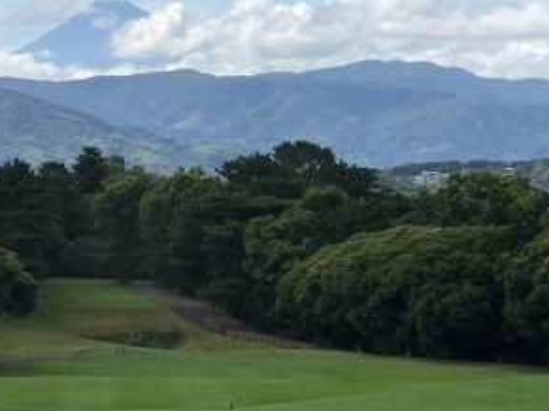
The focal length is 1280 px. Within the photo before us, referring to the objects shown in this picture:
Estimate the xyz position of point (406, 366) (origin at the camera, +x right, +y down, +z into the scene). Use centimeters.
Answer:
(774, 951, 7730)

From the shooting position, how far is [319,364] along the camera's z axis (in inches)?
2981

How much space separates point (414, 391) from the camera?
3350 cm

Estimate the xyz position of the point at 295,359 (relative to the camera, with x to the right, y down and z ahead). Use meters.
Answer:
(1.23, 9.41, 79.56)

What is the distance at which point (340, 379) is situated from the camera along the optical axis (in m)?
61.0

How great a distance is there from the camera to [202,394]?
1967 inches

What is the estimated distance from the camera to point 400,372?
2887 inches

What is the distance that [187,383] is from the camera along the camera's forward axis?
54204mm

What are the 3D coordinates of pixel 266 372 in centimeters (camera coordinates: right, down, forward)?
(-46, 936, 7275)

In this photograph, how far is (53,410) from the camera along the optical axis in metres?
45.5

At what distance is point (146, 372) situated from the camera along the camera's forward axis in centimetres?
7530

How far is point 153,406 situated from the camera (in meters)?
46.3
